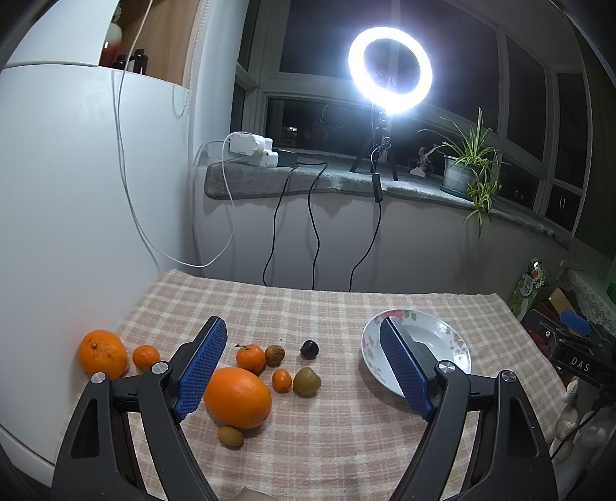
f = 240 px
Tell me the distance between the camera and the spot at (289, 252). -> 619 millimetres
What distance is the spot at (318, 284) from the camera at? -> 664 millimetres
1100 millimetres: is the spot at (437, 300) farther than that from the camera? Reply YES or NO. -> NO
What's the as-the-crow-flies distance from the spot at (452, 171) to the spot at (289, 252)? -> 553 millimetres
